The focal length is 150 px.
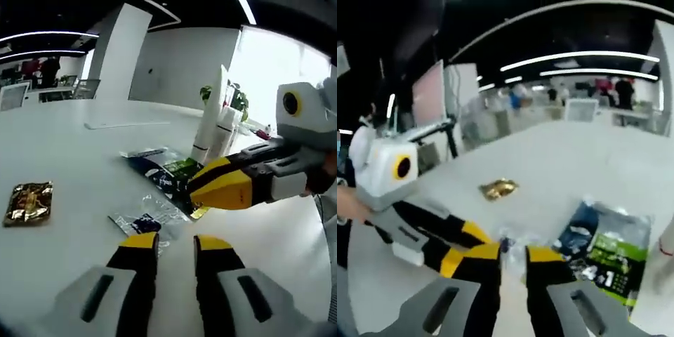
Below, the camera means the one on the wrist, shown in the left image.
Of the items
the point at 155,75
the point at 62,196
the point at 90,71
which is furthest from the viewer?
the point at 155,75

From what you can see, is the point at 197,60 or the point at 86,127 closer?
the point at 86,127

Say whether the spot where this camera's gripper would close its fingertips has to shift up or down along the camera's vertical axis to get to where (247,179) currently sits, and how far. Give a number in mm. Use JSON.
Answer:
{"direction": "up", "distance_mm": 43}

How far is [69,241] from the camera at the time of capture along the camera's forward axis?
0.093 m

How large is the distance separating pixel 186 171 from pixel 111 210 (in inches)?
5.34

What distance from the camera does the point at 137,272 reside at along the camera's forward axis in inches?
2.40

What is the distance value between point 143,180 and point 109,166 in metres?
0.057

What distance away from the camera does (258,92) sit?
1.858 metres

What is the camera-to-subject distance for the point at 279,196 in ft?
0.294

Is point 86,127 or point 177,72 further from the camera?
point 177,72

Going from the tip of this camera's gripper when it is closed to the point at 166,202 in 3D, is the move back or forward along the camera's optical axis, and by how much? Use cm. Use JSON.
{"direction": "forward", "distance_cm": 4.6}

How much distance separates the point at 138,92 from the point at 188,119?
10.078 feet

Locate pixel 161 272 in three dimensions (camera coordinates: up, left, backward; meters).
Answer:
(-0.082, 0.006, -0.096)

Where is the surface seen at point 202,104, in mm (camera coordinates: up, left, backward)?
(1164, -610, -2458)

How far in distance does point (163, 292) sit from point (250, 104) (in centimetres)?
262.8

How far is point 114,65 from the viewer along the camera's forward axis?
208.5 cm

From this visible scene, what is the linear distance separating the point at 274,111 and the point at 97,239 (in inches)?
102.30

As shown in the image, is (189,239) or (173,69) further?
(173,69)

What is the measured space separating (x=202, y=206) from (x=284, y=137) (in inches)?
5.26

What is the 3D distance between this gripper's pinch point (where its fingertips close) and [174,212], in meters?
0.034

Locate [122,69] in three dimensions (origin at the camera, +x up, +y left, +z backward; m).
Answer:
(1.870, 0.881, -2.243)

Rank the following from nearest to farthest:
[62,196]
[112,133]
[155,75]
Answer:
[62,196] → [112,133] → [155,75]

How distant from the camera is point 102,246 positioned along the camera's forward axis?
10.3 cm

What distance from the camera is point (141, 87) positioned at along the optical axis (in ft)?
10.374

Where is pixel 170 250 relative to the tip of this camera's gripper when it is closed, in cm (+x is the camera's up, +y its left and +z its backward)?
(-2.1, -0.1, 0.8)

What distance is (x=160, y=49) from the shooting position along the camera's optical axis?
2610 millimetres

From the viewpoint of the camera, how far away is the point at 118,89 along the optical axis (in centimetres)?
245.5
